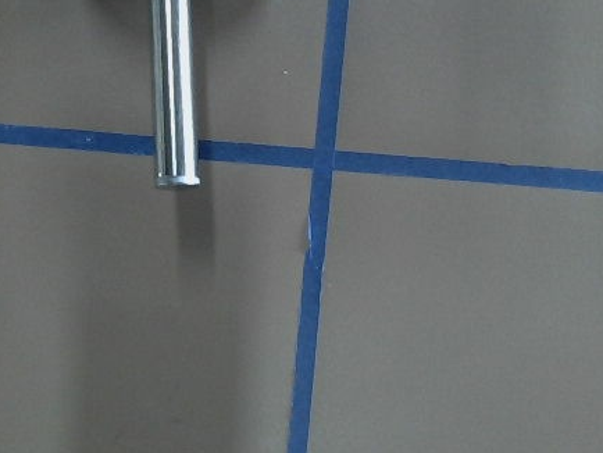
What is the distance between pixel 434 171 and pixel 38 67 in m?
0.204

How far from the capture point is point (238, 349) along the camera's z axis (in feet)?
1.062

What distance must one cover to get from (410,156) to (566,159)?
0.074m

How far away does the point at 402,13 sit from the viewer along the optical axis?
0.310 meters

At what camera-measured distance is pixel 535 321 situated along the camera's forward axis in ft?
1.043

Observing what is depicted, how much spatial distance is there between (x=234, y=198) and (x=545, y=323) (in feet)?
0.540

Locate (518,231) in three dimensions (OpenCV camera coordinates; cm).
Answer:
(10.6, 0.2, 31.5)

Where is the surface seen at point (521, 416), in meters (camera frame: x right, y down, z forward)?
(0.109, 0.094, 0.321)

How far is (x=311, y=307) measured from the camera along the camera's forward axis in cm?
32.1

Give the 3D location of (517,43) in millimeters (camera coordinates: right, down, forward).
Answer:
(103, -87, 309)

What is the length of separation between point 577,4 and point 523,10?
0.025m

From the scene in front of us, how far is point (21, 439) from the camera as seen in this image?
1.086ft

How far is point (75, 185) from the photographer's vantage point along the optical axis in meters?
0.322

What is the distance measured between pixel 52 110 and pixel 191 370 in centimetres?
14.9

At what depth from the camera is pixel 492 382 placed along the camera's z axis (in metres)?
0.321

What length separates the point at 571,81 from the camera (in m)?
0.310

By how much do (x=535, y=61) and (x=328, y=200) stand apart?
4.68 inches

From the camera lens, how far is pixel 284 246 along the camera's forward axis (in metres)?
0.320
